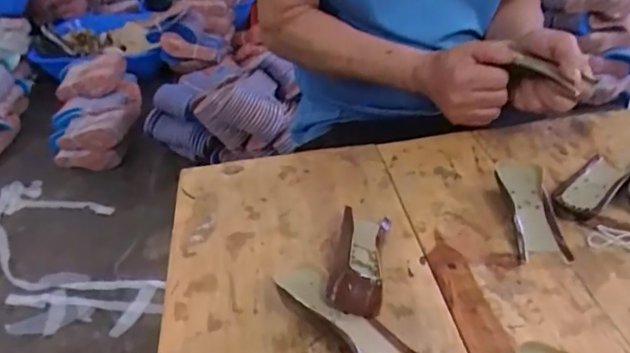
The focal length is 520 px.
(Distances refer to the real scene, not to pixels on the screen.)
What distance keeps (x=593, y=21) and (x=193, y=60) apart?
5.479 feet

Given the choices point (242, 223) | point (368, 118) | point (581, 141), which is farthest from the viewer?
point (368, 118)

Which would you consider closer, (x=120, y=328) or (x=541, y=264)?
(x=541, y=264)

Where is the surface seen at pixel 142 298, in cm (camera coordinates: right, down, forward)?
(-45.4, 32.1, 137.6)

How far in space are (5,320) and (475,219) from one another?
129.4cm

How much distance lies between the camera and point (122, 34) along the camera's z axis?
225.1cm

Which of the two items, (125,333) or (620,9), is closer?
(125,333)

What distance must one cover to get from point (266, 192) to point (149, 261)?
41.44 inches

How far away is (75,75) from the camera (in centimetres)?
203.3

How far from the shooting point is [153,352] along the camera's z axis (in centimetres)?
123.5

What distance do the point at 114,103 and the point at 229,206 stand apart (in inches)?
62.37

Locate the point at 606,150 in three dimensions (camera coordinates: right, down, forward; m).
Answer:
(0.336, -0.030, 0.589)

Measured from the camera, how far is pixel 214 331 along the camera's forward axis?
423 millimetres

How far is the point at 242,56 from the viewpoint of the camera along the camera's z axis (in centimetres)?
254.1

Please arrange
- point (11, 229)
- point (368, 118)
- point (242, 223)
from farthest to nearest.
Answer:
1. point (11, 229)
2. point (368, 118)
3. point (242, 223)

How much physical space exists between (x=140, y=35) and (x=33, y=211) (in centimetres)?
92.5

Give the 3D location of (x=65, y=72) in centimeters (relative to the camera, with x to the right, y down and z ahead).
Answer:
(-99.2, -41.5, 207.0)

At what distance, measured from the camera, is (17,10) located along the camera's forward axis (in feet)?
7.438

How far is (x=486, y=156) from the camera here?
596mm

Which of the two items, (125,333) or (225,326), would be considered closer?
(225,326)

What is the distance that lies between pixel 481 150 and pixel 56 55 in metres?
2.013

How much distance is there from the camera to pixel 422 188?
0.564 m

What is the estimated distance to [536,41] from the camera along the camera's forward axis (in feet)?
1.994
